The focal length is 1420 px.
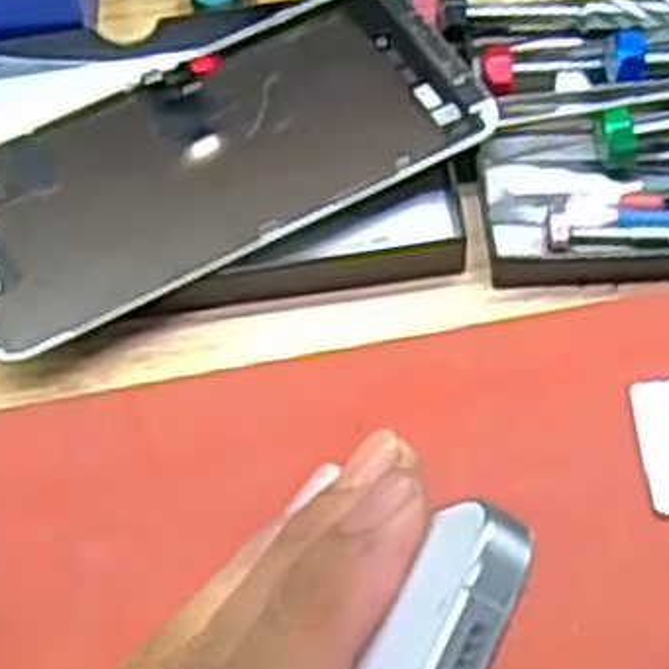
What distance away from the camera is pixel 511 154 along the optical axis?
0.42 metres

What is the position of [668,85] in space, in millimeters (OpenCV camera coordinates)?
(97, -73, 410)

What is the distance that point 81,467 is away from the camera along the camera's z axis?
1.207ft

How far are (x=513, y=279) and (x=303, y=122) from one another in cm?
7.7

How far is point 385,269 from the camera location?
0.40 m

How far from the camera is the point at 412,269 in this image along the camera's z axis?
1.305 ft

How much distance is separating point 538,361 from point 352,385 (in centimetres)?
5.0

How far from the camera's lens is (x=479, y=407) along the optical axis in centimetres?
37.2

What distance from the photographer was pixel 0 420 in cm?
37.7

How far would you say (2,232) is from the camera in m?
0.40

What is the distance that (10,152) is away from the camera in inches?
16.28

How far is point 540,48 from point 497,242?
70mm

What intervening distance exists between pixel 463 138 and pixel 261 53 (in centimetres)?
7.0

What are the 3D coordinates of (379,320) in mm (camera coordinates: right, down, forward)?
(13, -4, 396)

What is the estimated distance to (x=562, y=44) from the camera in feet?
1.40

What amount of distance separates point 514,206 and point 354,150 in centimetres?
5.0

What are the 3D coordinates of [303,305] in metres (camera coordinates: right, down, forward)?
(-0.009, -0.008, 0.396)

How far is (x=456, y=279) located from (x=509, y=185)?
3.7 cm
